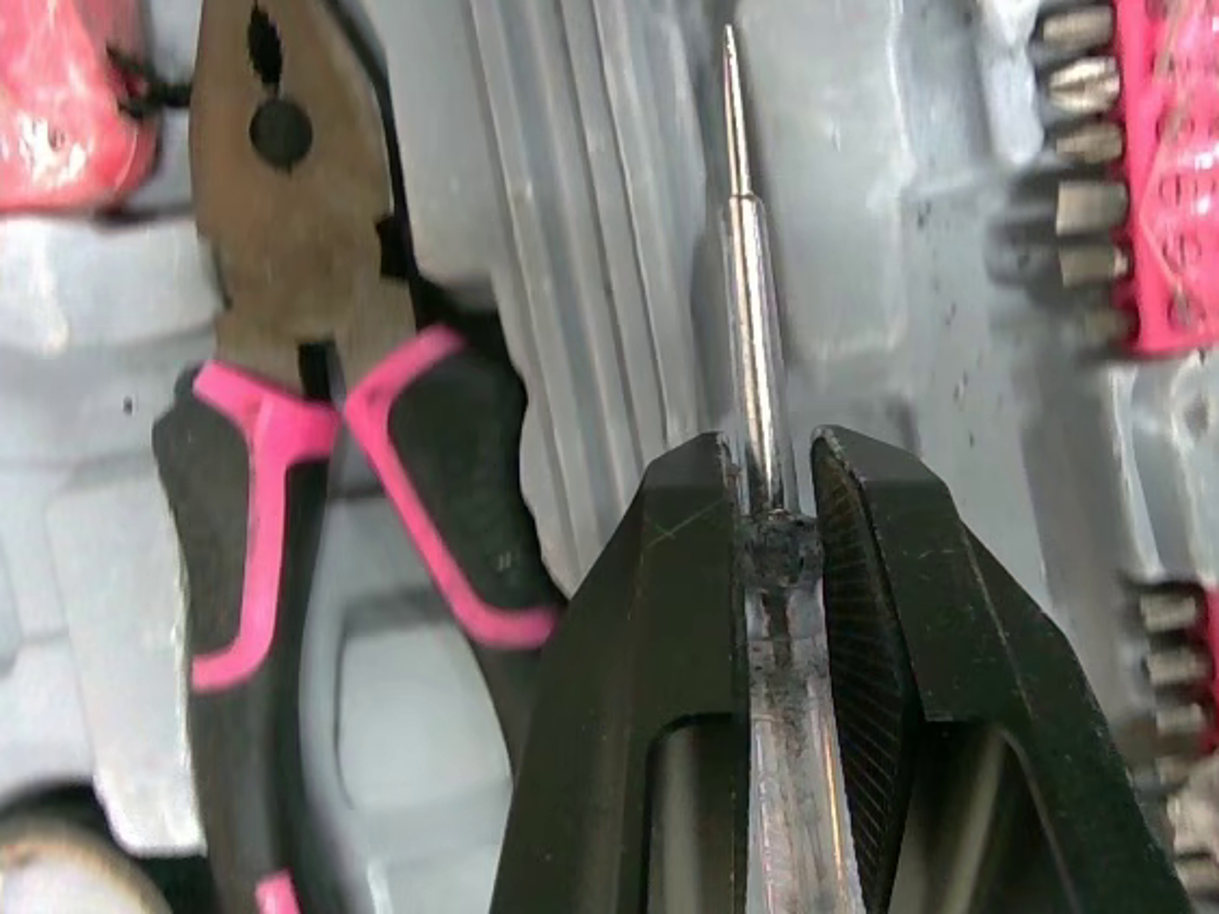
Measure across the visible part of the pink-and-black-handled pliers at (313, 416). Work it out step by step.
Actual size ≈ 4.9 cm
Edges: (155, 436), (520, 391)
Size in the image = √((520 − 155)² + (436 − 391)²) = 368 px
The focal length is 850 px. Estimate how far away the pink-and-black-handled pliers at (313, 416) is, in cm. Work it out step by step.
Distance = focal length × actual size / size in the image = 850 × 4.9 / 368 = 11.3 cm
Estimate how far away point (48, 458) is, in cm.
11.9
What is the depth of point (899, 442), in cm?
11.9
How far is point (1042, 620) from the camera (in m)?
0.067
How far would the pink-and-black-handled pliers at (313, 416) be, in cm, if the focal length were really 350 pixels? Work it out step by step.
Distance = focal length × actual size / size in the image = 350 × 4.9 / 368 = 4.7 cm
